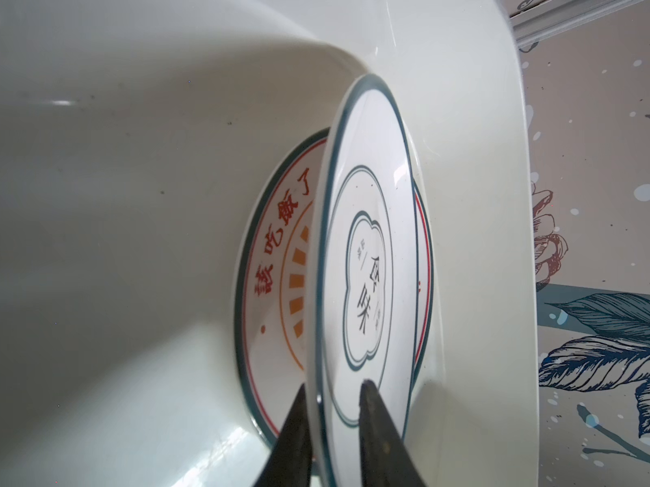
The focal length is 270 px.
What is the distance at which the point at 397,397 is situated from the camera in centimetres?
19.4

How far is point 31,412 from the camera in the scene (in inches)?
3.00

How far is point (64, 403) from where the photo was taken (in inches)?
3.18

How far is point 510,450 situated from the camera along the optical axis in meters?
0.226

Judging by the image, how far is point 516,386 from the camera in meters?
0.231

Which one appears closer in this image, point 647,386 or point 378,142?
point 378,142

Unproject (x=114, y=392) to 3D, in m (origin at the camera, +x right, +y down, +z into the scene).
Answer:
(-0.065, 0.043, 0.089)

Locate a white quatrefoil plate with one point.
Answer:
(365, 274)

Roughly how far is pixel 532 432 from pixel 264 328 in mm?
250

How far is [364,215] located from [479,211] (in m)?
0.118

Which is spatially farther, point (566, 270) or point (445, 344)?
point (566, 270)

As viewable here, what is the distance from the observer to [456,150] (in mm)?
202

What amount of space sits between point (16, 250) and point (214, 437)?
0.088 m

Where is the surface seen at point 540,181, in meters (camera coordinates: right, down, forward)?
(0.388, -0.105, 0.476)

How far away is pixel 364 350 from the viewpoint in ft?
0.536

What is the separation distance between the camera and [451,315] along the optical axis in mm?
255

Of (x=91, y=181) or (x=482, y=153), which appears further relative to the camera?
(x=482, y=153)

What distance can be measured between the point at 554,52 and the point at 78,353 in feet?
2.123
